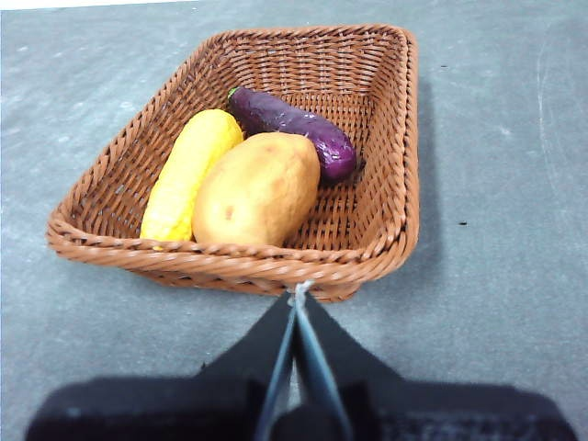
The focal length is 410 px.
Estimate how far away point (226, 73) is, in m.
0.39
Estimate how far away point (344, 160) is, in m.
0.27
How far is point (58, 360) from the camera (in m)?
0.23
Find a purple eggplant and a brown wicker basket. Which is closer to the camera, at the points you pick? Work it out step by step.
Purple eggplant: pixel (262, 112), depth: about 30.9 cm
Brown wicker basket: pixel (352, 73), depth: about 38.7 cm
Comparison: 30.9 < 38.7
Answer: purple eggplant
